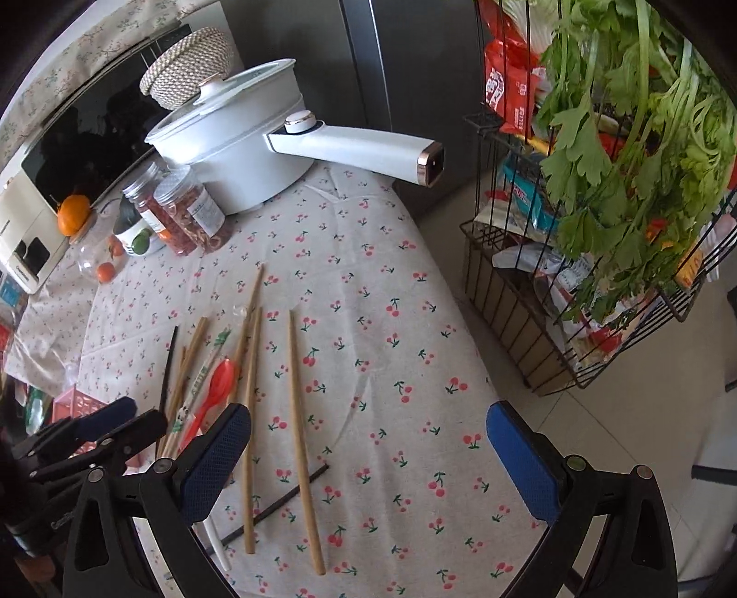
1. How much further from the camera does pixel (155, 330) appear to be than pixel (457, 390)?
approx. 88 mm
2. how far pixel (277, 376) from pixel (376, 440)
approx. 104 mm
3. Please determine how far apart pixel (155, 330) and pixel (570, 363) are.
approx. 534 mm
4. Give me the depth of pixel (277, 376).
approx. 240 mm
